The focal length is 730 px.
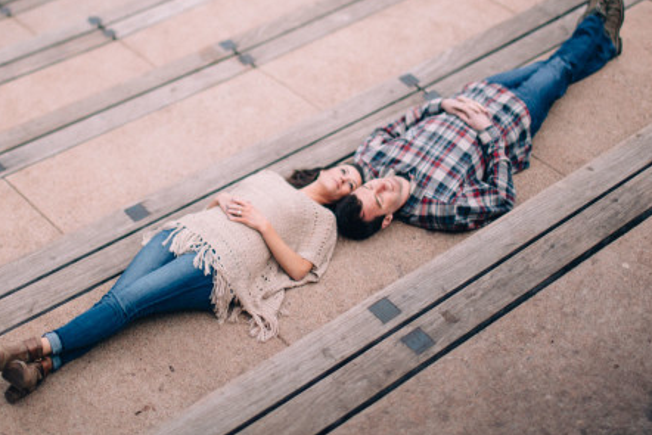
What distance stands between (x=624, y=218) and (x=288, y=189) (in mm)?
1567

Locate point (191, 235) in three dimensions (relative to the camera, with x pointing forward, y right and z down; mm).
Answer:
(3200, -602, 76)

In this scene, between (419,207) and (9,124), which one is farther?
(9,124)

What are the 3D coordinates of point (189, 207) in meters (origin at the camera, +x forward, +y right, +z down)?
(3.68, -0.70, -0.06)

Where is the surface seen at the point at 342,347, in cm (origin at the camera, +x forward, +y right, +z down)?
(306, 6, 52)

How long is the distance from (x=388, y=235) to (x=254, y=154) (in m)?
0.89

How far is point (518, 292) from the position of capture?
10.7ft

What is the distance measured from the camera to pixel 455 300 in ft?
10.6

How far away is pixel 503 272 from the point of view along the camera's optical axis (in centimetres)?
333

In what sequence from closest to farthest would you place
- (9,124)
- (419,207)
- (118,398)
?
(118,398) → (419,207) → (9,124)

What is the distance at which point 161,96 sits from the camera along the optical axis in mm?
4358

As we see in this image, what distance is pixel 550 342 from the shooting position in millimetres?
3136

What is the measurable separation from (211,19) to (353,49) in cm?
107

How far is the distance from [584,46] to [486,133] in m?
1.05

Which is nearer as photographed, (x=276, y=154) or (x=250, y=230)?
(x=250, y=230)

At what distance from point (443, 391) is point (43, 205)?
7.22 ft

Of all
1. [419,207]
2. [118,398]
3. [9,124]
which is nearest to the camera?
[118,398]

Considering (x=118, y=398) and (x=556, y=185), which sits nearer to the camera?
(x=118, y=398)

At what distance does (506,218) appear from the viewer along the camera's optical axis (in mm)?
3536

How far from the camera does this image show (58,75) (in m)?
4.55

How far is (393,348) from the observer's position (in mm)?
3073

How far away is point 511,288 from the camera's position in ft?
10.8

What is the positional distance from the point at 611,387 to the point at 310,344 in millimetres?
1170
